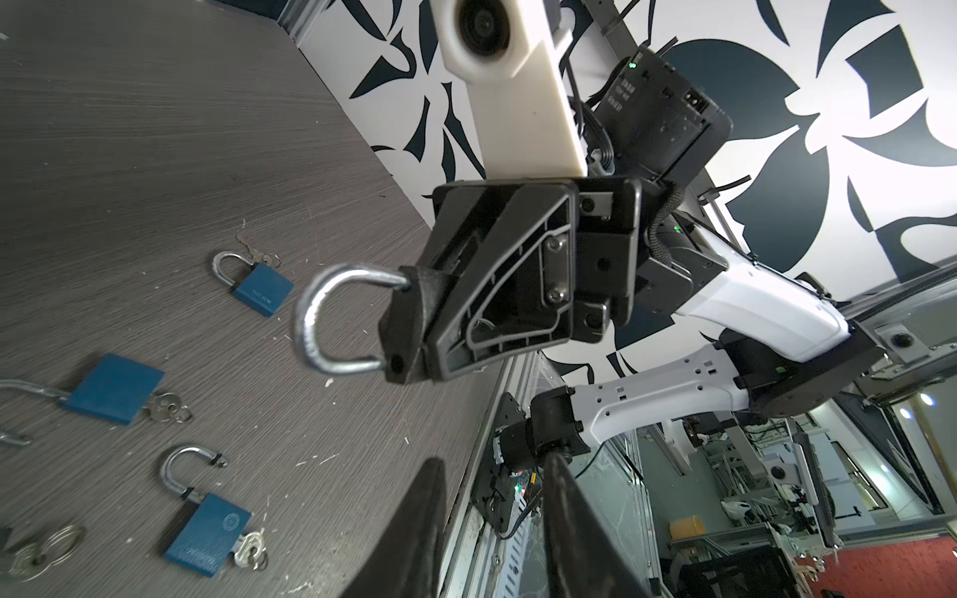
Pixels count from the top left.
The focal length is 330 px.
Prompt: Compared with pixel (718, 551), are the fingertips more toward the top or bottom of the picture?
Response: Top

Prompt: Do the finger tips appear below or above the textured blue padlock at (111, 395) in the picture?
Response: Below

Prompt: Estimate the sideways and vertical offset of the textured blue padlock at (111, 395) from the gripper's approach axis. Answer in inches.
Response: Left 10.0 inches, down 3.0 inches

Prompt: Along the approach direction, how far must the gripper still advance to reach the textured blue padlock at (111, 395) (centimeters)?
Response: 11.3 centimeters

